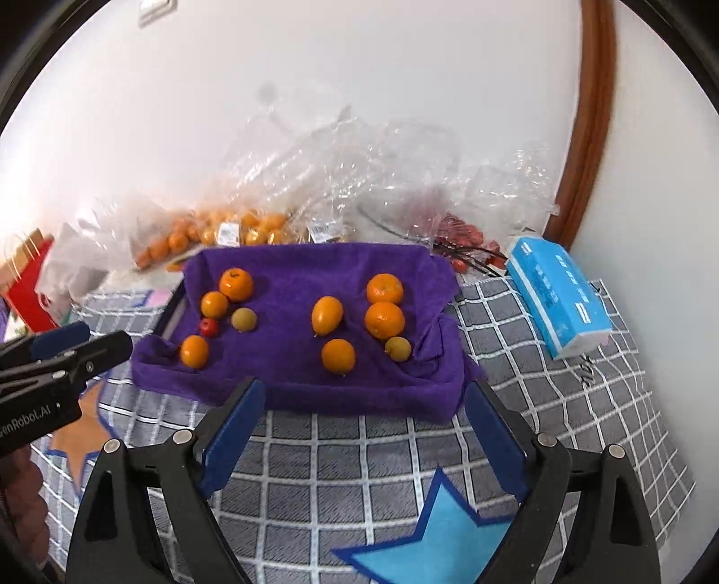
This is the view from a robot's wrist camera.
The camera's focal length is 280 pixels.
**Question:** Quick check: width of the yellow fruit at 328,311?
**Answer:** 3.2 centimeters

**Question:** How far should the jaws open to grab the large orange at 383,319?
**Answer:** 4.0 centimeters

**Question:** Please determine how far apart the blue tissue pack at 567,311 and the purple towel at 281,353 are.
**Answer:** 30.9 centimeters

**Question:** Does the yellow fruit at 328,311 or the woven grey checked cloth sit farther from the camera?
**Answer:** the yellow fruit

